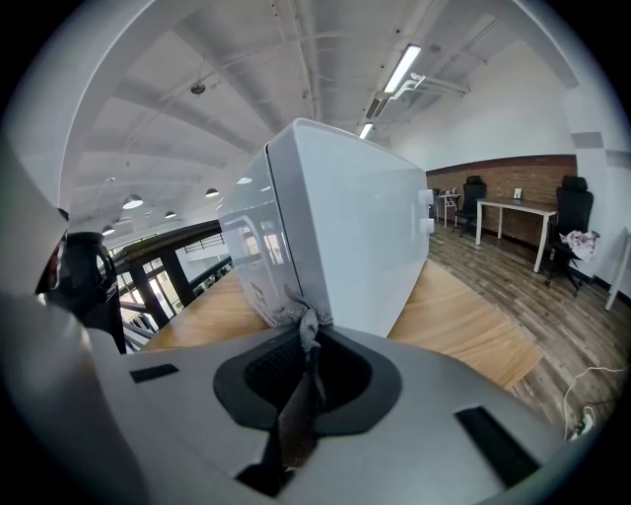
<question>What's the depth to the point at (393, 244)? Give it in mm. Roughly is fine.</question>
<answer>Depth: 152 mm.</answer>
<question>what is distance of the point at (298, 317) to the camera
Give it in mm. Roughly is fine.</question>
<answer>That's 107 mm.</answer>
<question>Depth estimate for the point at (274, 184), please. Give it in mm. Roughly is fine.</question>
<answer>It's about 100 mm away.</answer>
<question>Check: the point at (426, 190) nearer than 170 mm to camera? Yes or no?</question>
<answer>no</answer>
